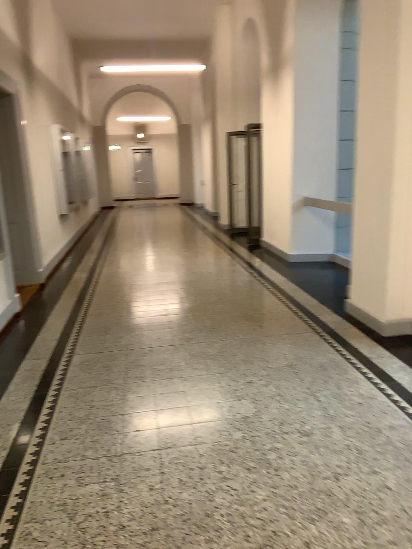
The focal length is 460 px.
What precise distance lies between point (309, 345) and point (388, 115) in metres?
1.93

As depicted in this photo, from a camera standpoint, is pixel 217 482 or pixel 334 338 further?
pixel 334 338

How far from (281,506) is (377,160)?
9.36 ft

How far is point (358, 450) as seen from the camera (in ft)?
7.68

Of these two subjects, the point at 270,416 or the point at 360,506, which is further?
the point at 270,416

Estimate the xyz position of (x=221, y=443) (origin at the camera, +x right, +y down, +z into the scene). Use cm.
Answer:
(8, 91, 243)

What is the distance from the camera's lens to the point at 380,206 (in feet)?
12.5

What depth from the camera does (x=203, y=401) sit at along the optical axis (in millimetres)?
2877

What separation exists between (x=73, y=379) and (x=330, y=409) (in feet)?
5.75

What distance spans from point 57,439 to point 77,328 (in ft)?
5.97

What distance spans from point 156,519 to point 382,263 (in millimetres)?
2744

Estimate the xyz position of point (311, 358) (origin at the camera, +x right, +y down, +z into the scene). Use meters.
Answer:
(0.78, 0.64, 3.44)

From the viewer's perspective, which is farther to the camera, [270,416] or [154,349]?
[154,349]

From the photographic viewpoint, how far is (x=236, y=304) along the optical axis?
4.81 metres

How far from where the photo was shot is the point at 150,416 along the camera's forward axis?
8.95 ft

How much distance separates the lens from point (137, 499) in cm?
206

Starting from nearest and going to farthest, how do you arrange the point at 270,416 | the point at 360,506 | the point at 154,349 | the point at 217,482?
the point at 360,506, the point at 217,482, the point at 270,416, the point at 154,349

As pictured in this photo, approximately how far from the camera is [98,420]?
270 cm

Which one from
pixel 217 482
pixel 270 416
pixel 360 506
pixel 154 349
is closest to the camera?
pixel 360 506

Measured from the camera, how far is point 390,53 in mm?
3492

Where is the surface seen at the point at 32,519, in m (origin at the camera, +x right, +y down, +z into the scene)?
(-0.75, 1.06, 1.97)

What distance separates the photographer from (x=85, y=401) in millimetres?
2924

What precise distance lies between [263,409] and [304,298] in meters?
2.37
